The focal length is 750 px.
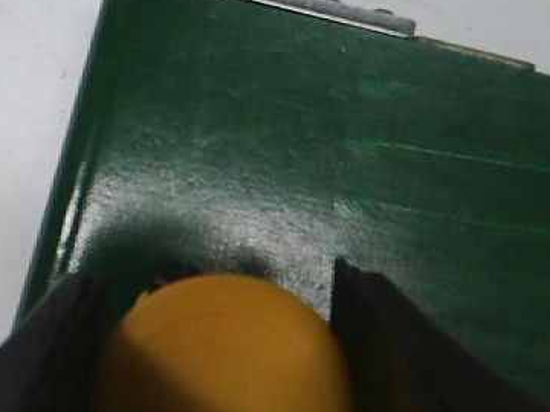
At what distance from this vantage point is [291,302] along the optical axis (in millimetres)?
118

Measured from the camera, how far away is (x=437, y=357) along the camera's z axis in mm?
97

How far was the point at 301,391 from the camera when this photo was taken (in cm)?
11.1

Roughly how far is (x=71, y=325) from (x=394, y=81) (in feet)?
0.384

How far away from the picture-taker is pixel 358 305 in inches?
4.62

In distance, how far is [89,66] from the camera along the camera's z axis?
0.184 metres

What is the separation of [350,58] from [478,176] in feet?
0.143

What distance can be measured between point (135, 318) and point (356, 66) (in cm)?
10.1

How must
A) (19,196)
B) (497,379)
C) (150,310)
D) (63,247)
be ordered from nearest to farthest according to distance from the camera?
(497,379) → (150,310) → (63,247) → (19,196)

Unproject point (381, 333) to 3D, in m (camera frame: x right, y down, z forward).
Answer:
(0.014, 0.017, 0.106)

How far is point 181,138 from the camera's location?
0.183 metres

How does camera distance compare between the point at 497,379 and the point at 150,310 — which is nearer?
the point at 497,379

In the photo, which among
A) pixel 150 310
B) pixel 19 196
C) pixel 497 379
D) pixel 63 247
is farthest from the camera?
pixel 19 196

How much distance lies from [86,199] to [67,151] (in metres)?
0.013

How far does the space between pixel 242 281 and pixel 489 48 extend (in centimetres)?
18.3

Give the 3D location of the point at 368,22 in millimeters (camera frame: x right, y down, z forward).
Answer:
(24, -47, 190)

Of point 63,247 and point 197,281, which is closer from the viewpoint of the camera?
point 197,281

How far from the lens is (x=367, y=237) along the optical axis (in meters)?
0.188

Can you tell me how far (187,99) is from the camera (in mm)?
184

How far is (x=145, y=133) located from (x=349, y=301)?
81 millimetres

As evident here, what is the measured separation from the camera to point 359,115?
0.190 meters

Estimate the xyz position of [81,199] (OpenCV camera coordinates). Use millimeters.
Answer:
(-47, -2, 180)
